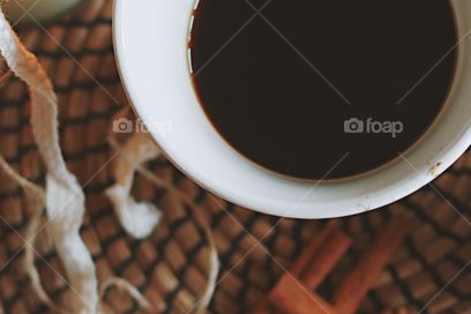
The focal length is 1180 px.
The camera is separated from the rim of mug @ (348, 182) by 27.6 centimetres.
